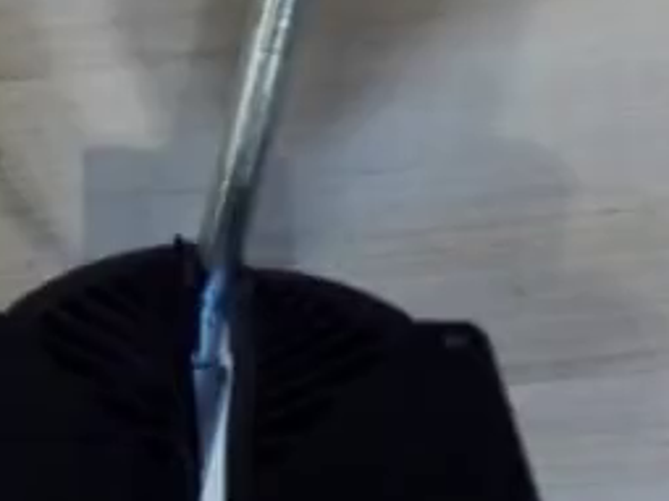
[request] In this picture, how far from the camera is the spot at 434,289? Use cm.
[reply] Roughly 23.7 cm.
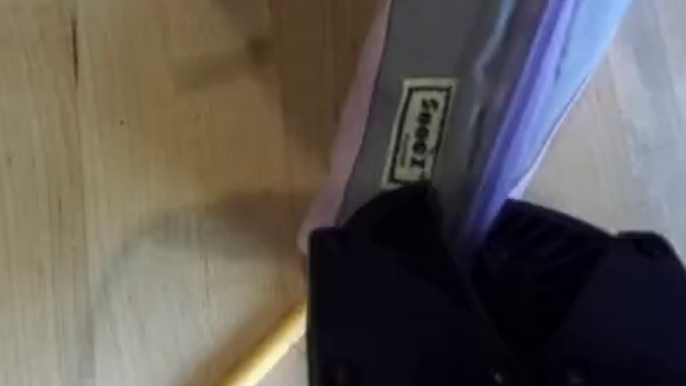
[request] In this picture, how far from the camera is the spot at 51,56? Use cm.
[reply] Roughly 27.8 cm.
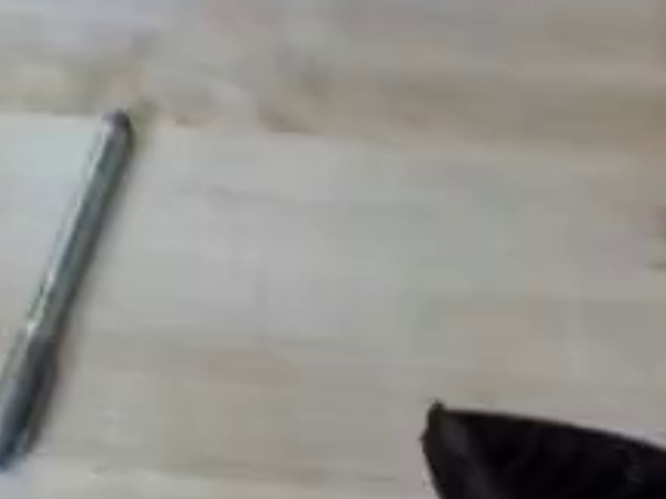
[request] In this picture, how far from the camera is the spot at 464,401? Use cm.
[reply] Roughly 37.2 cm.
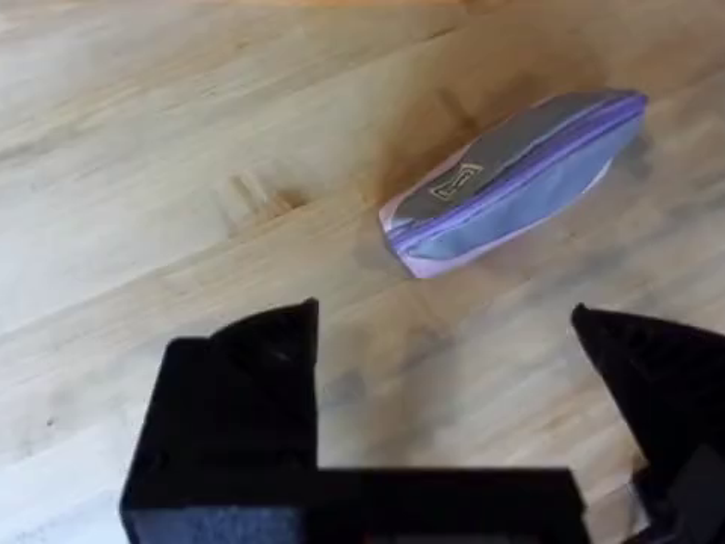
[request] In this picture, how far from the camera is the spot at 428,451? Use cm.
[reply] Roughly 44.3 cm.
